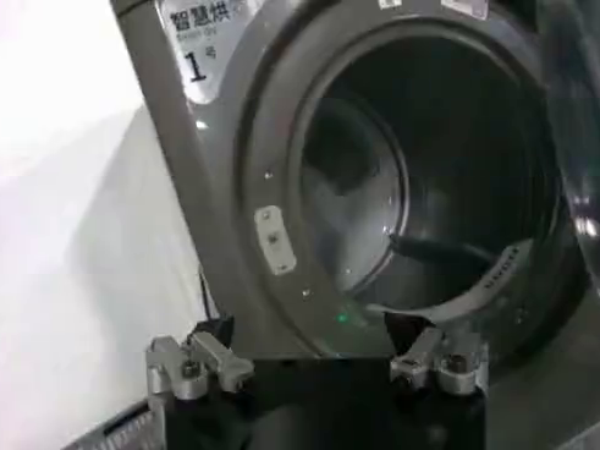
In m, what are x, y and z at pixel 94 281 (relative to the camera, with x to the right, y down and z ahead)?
(-0.483, 0.134, 0.938)

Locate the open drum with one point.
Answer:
(417, 185)

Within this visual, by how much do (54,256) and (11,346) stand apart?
207 millimetres

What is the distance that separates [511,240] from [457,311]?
0.467 ft

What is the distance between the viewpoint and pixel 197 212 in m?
0.47

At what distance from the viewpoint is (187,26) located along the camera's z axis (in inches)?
17.47

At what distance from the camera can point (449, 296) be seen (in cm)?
62.6

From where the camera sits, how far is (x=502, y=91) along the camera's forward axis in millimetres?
572

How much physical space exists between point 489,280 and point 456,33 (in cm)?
36.0

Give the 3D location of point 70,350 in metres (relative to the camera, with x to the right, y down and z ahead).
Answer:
(-0.524, 0.285, 0.903)

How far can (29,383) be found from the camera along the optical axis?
86.0 cm

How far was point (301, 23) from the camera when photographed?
472mm

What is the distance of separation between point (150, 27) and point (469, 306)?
0.57 m

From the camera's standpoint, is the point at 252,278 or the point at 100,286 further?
the point at 100,286

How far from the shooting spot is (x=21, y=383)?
853 mm

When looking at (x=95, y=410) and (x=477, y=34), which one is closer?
(x=477, y=34)

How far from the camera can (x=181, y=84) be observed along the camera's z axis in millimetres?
447
